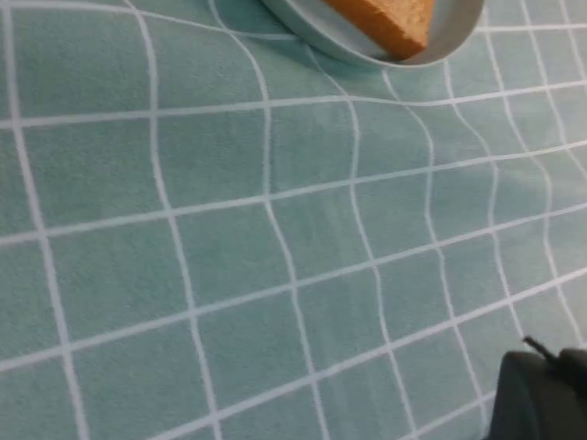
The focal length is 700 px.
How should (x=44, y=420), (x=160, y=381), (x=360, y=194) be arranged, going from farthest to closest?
(x=360, y=194)
(x=160, y=381)
(x=44, y=420)

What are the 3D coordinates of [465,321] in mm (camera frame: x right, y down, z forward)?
(86, 51, 357)

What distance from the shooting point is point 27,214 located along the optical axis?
0.228 m

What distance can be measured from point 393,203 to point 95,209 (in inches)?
6.01

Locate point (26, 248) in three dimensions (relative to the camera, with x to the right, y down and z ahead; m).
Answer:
(-0.086, 0.009, 0.225)

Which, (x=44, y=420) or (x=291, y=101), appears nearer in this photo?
(x=44, y=420)

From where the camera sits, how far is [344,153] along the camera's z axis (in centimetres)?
32.3

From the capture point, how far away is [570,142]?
46.1cm

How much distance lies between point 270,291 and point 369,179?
8.2 cm

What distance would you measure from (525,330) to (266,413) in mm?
180

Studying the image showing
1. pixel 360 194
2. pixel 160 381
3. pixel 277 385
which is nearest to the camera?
pixel 160 381

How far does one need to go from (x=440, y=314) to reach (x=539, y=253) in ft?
0.327

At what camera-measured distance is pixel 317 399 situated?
11.29 inches

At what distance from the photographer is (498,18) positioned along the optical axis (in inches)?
17.20

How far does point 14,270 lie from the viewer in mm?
221

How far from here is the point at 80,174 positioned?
24.3cm

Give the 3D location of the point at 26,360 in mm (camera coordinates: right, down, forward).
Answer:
(-83, 44, 217)

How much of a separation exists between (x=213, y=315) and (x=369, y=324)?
0.083 metres

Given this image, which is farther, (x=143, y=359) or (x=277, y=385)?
(x=277, y=385)

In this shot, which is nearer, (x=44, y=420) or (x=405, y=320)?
(x=44, y=420)

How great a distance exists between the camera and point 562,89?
46.9 centimetres

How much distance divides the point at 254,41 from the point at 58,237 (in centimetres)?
12.6

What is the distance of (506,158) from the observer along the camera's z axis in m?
0.410
